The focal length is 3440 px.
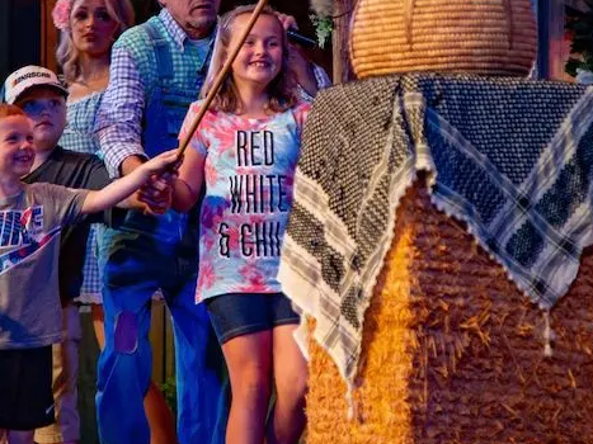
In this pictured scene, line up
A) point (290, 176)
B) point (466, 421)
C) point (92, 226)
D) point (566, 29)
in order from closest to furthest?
1. point (466, 421)
2. point (290, 176)
3. point (92, 226)
4. point (566, 29)

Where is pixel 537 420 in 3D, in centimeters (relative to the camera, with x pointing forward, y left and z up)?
(827, -58, -48)

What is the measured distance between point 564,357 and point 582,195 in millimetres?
411

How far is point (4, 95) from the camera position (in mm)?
11938

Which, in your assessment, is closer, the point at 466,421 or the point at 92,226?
the point at 466,421

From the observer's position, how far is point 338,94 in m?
8.82

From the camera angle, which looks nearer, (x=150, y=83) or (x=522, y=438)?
(x=522, y=438)

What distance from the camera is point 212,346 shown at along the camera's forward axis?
1175cm

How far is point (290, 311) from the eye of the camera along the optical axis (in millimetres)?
10416

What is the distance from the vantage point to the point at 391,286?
8200 millimetres

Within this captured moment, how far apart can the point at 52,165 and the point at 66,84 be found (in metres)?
1.75

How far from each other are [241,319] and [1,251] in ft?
2.52

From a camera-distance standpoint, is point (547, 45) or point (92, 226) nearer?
point (92, 226)

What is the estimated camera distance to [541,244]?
8.32 m

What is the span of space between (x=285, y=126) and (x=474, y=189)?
2.27 metres

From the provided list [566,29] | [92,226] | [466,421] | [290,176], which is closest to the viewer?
[466,421]

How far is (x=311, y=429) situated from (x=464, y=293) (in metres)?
0.79

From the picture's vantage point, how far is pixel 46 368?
10529 mm

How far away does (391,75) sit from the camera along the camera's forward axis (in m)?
8.47

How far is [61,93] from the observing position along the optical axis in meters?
11.6

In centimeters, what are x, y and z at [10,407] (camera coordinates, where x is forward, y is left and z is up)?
(1036, 86, -56)

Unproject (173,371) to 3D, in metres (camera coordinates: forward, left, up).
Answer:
(17.08, 0.61, -0.74)

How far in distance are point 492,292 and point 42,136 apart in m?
3.57
